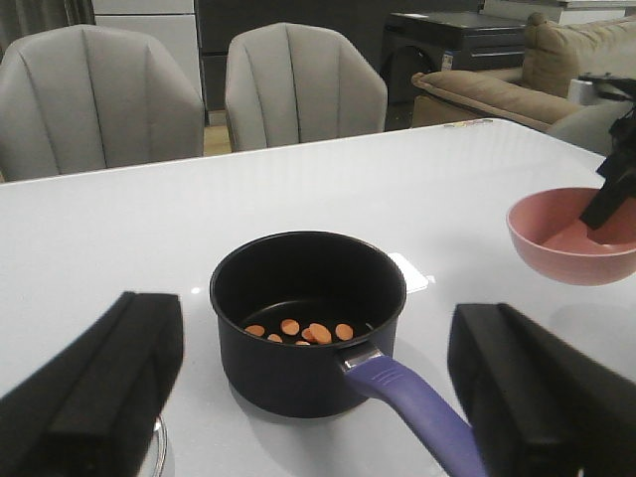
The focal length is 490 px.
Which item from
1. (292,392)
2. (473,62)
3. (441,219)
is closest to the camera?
(292,392)

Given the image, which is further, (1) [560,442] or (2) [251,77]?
(2) [251,77]

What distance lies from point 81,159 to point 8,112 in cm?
19.9

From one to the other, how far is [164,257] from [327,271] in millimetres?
227

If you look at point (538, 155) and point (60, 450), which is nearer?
point (60, 450)

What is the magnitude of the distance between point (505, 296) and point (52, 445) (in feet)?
1.773

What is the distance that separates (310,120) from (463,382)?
136.9cm

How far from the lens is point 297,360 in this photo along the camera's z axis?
0.359m

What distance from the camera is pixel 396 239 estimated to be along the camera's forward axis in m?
0.658

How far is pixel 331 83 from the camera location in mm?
1405

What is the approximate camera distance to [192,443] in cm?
38.0

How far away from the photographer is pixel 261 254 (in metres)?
0.486

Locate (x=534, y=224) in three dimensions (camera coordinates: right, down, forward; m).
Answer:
(0.225, 0.008, 0.513)

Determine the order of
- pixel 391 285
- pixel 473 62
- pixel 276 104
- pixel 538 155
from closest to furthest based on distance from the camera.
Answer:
pixel 391 285, pixel 538 155, pixel 276 104, pixel 473 62

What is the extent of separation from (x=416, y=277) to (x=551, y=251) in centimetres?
17.3

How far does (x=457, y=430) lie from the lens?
0.282m

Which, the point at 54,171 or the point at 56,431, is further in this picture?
the point at 54,171

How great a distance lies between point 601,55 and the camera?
1805 mm

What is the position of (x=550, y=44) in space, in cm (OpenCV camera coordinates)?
(83.9, -62.5, 178.3)

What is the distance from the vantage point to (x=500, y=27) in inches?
78.65

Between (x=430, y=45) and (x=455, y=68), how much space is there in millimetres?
195

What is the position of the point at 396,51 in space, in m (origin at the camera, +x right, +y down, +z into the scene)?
(0.364, -0.781, 2.310)

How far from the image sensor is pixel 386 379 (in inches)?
12.73
